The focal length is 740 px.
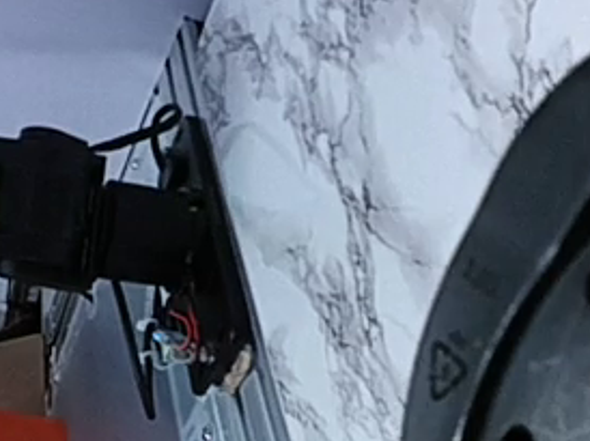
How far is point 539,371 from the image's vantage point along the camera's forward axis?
0.065 metres

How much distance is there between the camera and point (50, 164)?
1.309 ft

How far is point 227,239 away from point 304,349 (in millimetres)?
118

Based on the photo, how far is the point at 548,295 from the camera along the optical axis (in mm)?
66

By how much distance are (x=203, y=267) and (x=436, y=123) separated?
20.8cm

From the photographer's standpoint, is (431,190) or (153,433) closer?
(431,190)

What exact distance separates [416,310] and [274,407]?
117 millimetres

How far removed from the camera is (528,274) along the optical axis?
0.066m

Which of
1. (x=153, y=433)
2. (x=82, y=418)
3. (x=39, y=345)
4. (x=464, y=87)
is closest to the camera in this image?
(x=464, y=87)

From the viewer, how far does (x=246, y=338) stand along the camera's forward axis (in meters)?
0.391

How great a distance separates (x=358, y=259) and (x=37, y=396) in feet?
2.361

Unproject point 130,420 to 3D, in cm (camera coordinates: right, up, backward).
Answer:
(-12.9, -15.8, -56.2)

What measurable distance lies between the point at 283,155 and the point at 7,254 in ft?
0.522

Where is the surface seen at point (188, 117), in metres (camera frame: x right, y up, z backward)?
(-0.076, 0.073, -0.526)

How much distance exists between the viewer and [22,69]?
24.70 inches

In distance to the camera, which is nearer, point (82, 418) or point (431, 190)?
point (431, 190)

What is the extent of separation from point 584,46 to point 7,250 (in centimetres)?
30.7

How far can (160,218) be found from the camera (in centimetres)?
44.4

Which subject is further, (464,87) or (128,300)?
(128,300)

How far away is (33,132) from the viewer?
0.405 m

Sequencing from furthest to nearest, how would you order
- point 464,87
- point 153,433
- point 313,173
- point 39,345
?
point 39,345
point 153,433
point 313,173
point 464,87

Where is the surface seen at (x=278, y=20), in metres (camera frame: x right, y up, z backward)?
(-0.010, 0.117, -0.425)

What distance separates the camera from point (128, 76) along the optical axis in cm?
65.0
